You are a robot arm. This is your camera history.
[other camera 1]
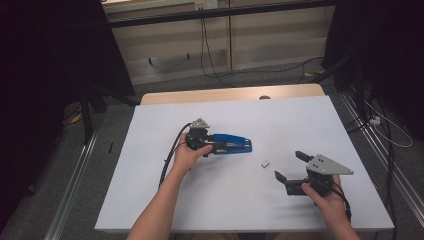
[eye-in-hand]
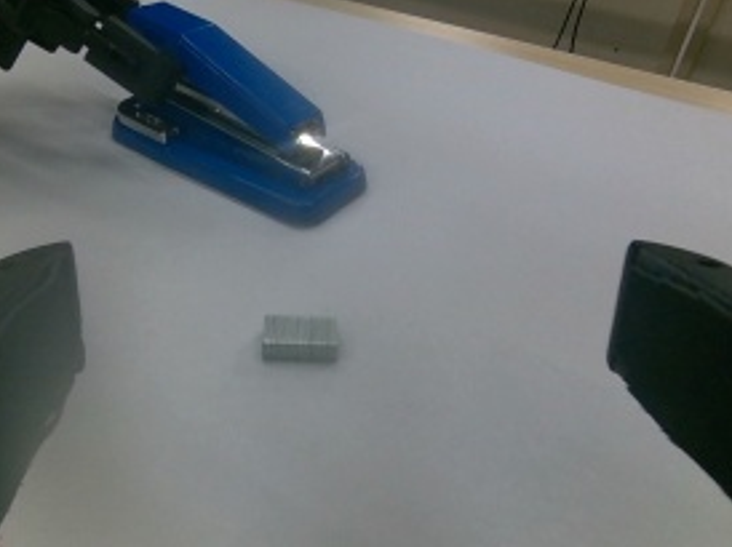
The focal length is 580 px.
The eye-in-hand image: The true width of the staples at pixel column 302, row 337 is 1.5 centimeters.
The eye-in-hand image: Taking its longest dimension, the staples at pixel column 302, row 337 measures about 2.5 centimeters.
